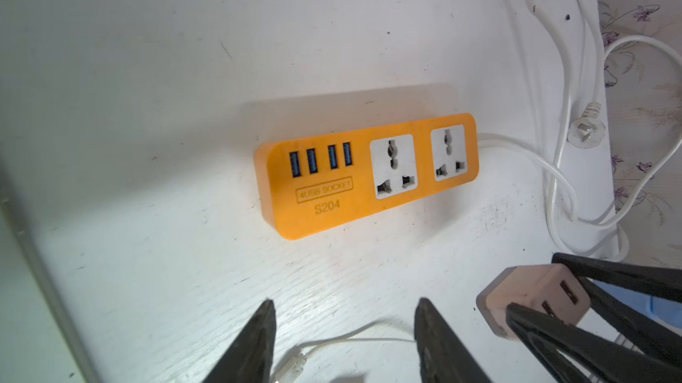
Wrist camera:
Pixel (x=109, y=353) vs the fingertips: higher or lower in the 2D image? Lower.
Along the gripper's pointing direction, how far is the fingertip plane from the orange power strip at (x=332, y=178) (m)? 0.068 m.
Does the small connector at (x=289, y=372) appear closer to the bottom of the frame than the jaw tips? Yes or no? Yes.
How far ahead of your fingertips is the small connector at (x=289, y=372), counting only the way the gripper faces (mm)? 31 mm.
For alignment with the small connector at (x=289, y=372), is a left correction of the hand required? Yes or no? Yes.
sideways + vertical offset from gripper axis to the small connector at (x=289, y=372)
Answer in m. Left by 0.037 m, then down by 0.096 m.
